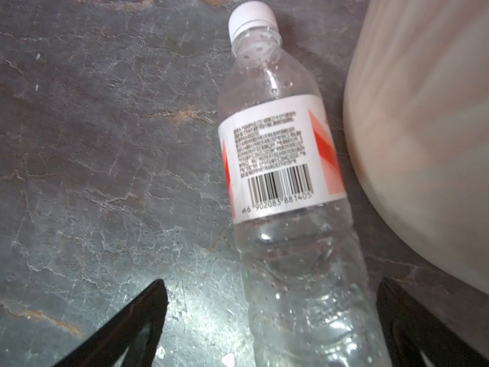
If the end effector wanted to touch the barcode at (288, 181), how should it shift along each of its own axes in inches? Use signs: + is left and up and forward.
[-0.4, 1.5, 0.9]
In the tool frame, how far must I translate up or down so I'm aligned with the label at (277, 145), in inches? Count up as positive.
2.0
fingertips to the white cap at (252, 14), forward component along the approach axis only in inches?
3.8
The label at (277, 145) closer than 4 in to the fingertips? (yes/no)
Yes.
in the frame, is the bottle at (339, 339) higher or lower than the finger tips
Lower.
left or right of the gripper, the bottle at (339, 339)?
right
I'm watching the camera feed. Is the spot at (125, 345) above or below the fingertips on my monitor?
Below.
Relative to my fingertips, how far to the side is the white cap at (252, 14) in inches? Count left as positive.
0.3
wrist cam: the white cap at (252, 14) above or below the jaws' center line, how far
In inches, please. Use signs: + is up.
4.2
